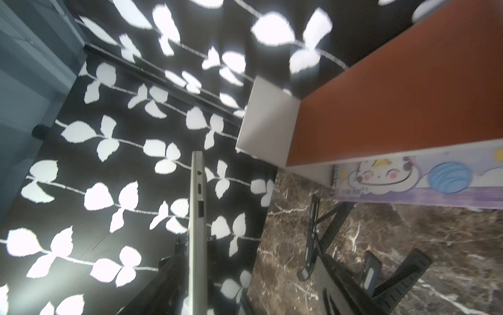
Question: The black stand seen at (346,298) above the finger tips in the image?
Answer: No

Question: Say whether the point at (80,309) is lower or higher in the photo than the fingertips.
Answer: Lower

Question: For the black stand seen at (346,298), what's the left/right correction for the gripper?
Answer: Right: 3.5 centimeters

